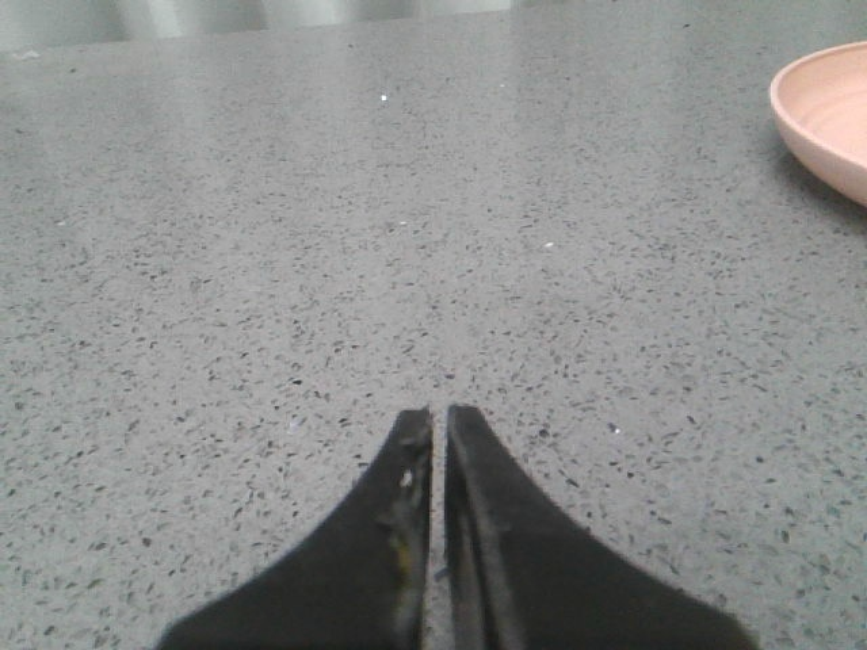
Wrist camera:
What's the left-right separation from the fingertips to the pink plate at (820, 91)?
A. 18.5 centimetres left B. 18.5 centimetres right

B

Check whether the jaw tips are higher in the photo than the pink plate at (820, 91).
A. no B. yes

A

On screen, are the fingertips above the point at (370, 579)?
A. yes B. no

A

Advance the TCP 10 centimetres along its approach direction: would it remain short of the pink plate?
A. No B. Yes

B

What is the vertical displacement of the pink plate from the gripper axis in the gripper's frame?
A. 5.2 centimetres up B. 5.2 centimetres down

A

